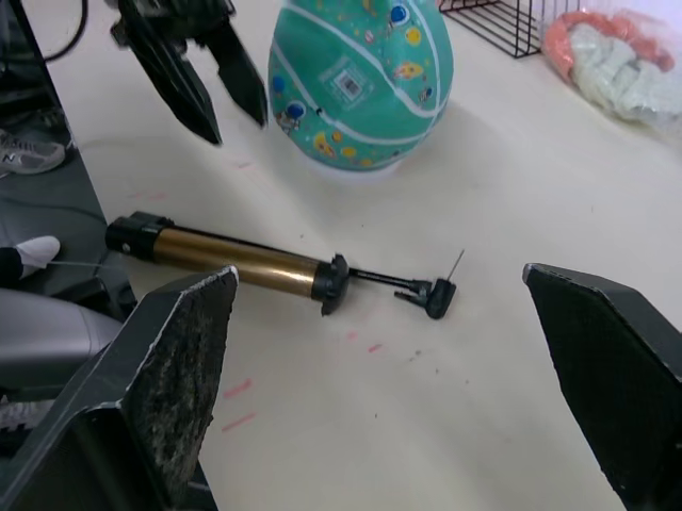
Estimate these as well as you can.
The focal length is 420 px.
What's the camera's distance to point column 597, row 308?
about 0.074 metres
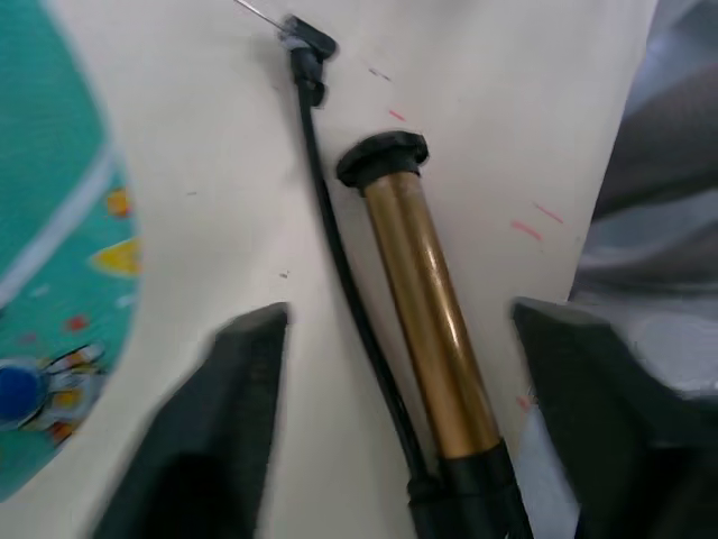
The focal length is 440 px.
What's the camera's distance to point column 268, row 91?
about 0.228 metres
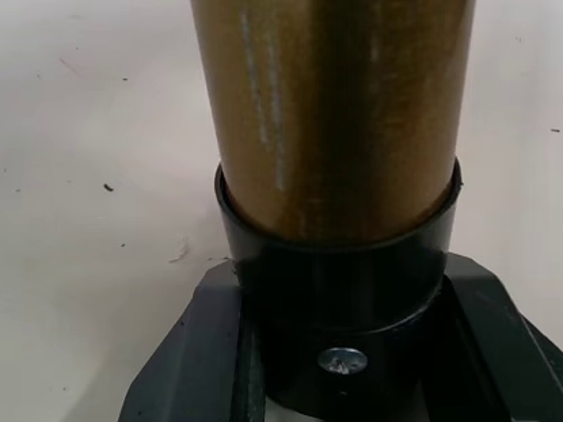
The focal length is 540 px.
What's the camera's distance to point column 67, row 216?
about 0.119 metres
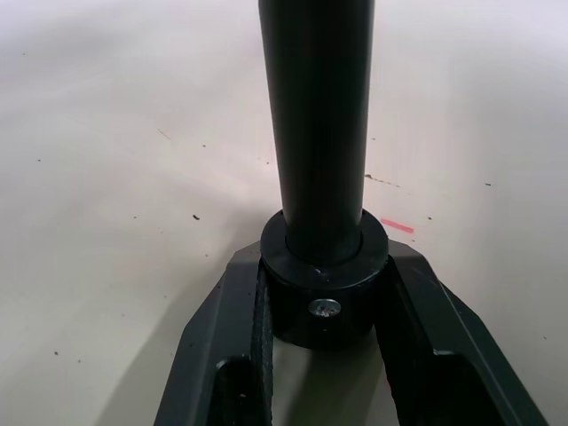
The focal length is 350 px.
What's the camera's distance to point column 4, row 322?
about 0.092 metres
